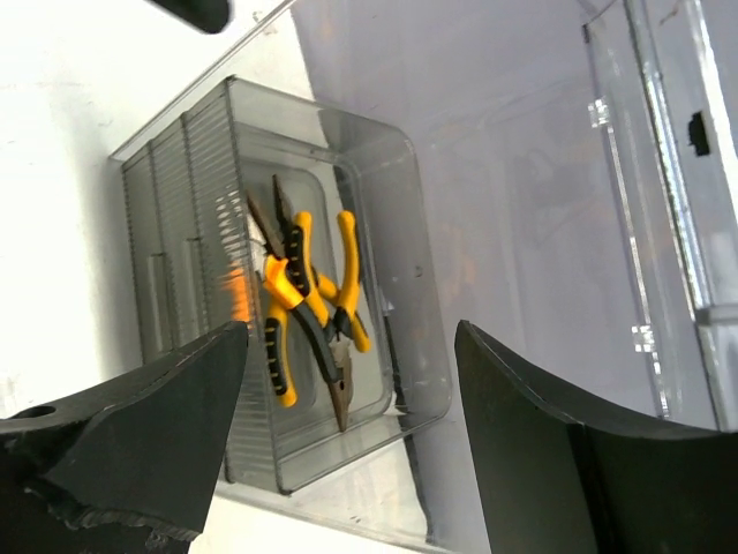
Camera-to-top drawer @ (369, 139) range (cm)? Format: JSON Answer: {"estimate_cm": 38.9}
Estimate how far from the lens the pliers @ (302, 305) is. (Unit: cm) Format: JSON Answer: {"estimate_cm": 30.3}
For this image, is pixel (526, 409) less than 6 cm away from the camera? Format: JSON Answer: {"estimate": false}
